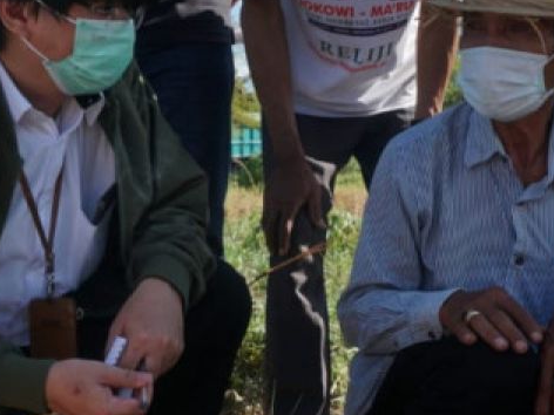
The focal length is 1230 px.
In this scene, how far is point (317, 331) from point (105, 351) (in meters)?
0.93

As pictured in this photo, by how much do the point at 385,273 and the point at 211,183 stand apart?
100cm

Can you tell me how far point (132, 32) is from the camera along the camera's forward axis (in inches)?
111

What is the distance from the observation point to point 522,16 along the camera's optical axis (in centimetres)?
284

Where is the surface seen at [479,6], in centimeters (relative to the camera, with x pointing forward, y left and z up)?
(283, -47, 46)

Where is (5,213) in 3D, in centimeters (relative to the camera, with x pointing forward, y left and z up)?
(278, 59, -2)

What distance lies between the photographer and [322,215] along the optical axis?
3.58 m

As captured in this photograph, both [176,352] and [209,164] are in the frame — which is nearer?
[176,352]

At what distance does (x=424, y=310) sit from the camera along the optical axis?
2.74 m

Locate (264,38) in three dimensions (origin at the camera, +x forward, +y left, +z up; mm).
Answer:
(3516, 32, 476)

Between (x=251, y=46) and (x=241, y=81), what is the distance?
18.0 meters

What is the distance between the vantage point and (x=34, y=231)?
112 inches

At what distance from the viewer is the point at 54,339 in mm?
2785

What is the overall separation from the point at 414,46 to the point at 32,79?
1.32 metres

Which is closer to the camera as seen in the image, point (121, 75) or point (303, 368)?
point (121, 75)

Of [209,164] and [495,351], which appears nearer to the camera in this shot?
[495,351]

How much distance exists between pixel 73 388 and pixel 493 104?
3.78 feet

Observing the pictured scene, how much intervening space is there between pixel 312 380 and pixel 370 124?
2.56 ft

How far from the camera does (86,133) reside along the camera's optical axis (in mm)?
2985

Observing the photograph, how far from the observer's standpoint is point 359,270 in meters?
2.88

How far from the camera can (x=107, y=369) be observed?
243cm
